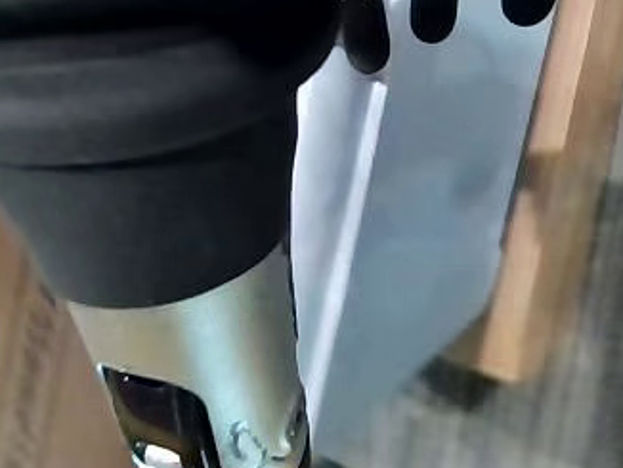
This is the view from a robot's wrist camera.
Q: Is the point at (551, 241) nearer to the point the photo was taken from than the point at (56, 161)? (Y/N)
A: N
Q: distance from camera to the point at (192, 287) in m?
A: 0.068 m
Q: How far does the point at (44, 247) lie from the point of view of this shot in m?
A: 0.066 m
Q: please estimate depth for the point at (258, 344)
(Unit: m)
A: 0.077 m
Q: So how far is the point at (56, 161) from the point at (115, 339) in m?
A: 0.026 m
